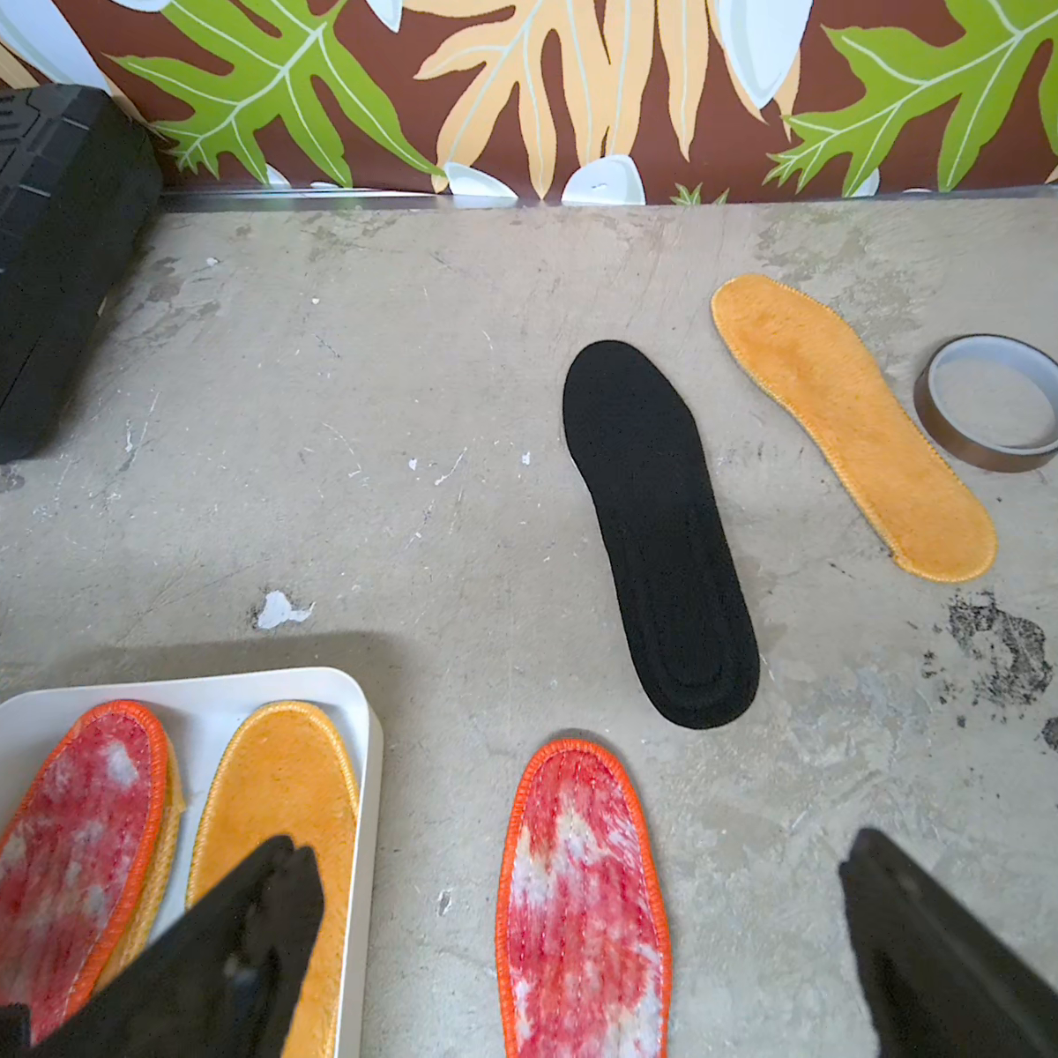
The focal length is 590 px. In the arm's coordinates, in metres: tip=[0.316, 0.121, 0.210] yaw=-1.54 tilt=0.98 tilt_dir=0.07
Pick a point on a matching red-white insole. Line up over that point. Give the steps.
Matching red-white insole: at (582, 953)
Going straight down, the gripper lands at: (595, 883)
Gap right in the image ≈ -0.006 m
Gap up in the image ≈ -0.024 m
Image right, in the arm's axes = (cos(yaw), sin(yaw)) = (cos(-1.54), sin(-1.54)) = (0.031, -1.000)
Image up, in the arm's axes = (-sin(yaw), cos(yaw)) = (1.000, 0.031)
Move = gap right × image right + gap up × image up = -0.006 × (0.031, -1.000) + (-0.024) × (1.000, 0.031) = (-0.024, 0.005) m
New position = tip + move = (0.316, 0.121) + (-0.024, 0.005) = (0.292, 0.126) m
Distance to move = √((-0.024)² + 0.005²) = 0.025 m
Already lined up (within 0.02 m)? 0.025 ≥ 0.02, so no
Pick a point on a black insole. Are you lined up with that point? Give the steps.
Black insole: at (661, 540)
Going straight down, the gripper lands at: (595, 883)
Gap right in the image ≈ 0.040 m
Gap up in the image ≈ 0.157 m
Image right, in the arm's axes = (cos(yaw), sin(yaw)) = (cos(-1.54), sin(-1.54)) = (0.031, -1.000)
Image up, in the arm's axes = (-sin(yaw), cos(yaw)) = (1.000, 0.031)
Move = gap right × image right + gap up × image up = 0.040 × (0.031, -1.000) + 0.157 × (1.000, 0.031) = (0.158, -0.035) m
New position = tip + move = (0.316, 0.121) + (0.158, -0.035) = (0.474, 0.086) m
Distance to move = √(0.158² + (-0.035)²) = 0.162 m
Lined up (within 0.02 m)? 0.162 ≥ 0.02, so no
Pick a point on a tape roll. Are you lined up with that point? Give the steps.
Tape roll: at (998, 404)
Going straight down, the gripper lands at: (595, 883)
Gap right in the image ≈ 0.254 m
Gap up in the image ≈ 0.243 m
Image right, in the arm's axes = (cos(yaw), sin(yaw)) = (cos(-1.54), sin(-1.54)) = (0.031, -1.000)
Image up, in the arm's axes = (-sin(yaw), cos(yaw)) = (1.000, 0.031)
Move = gap right × image right + gap up × image up = 0.254 × (0.031, -1.000) + 0.243 × (1.000, 0.031) = (0.251, -0.246) m
New position = tip + move = (0.316, 0.121) + (0.251, -0.246) = (0.567, -0.125) m
Distance to move = √(0.251² + (-0.246)²) = 0.351 m
Lined up (within 0.02 m)? 0.351 ≥ 0.02, so no
